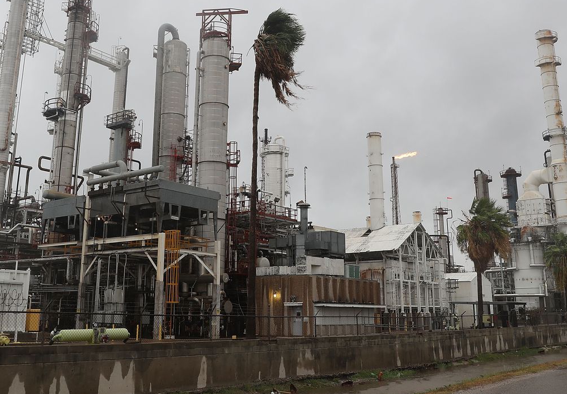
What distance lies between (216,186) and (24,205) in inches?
1016

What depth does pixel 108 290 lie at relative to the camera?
102 feet

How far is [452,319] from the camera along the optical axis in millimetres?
52206

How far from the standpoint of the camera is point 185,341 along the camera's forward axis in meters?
21.2

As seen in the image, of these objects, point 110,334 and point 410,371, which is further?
point 410,371

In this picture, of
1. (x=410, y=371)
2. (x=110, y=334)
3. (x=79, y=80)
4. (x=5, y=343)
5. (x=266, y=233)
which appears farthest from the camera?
(x=79, y=80)

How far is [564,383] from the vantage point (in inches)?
884

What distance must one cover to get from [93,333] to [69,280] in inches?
716

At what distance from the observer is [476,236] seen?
4726cm

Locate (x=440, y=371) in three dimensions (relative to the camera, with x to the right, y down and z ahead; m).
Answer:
(8.92, 9.91, 32.05)

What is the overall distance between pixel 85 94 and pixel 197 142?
1948cm

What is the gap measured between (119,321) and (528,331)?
34.4 m

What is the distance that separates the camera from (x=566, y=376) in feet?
82.0

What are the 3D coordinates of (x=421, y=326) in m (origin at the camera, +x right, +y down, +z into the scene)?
(11.29, 10.58, 45.93)

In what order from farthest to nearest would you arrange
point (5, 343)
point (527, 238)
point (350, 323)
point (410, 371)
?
point (527, 238), point (350, 323), point (410, 371), point (5, 343)

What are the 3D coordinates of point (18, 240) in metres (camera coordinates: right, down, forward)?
(-23.20, 3.78, 48.16)

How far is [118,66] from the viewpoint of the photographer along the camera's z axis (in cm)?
7020

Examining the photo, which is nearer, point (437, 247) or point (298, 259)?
point (298, 259)

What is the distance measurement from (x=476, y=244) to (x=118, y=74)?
4849 centimetres

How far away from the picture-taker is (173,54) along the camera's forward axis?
1916 inches

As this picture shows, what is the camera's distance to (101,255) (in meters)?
32.8

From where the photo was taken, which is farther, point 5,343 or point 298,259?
point 298,259

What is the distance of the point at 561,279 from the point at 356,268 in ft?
94.4
